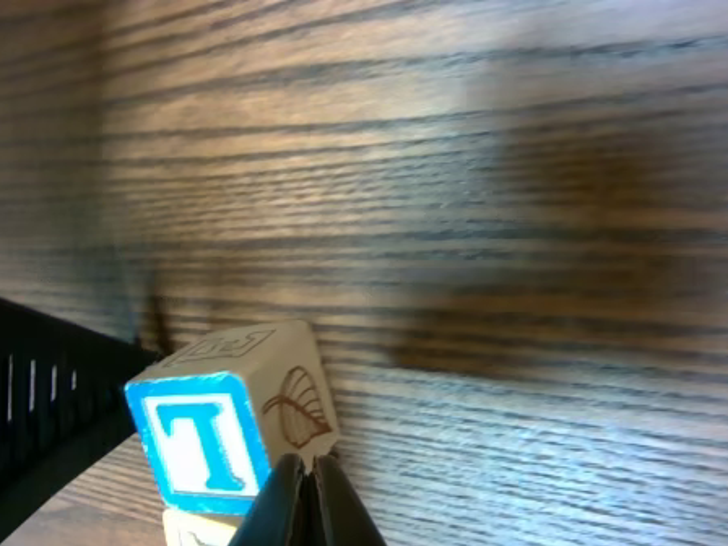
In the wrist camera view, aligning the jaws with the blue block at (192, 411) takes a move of 2.2 cm to the left and 0.8 cm up.
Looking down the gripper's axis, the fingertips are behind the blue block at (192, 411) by 1.1 cm.
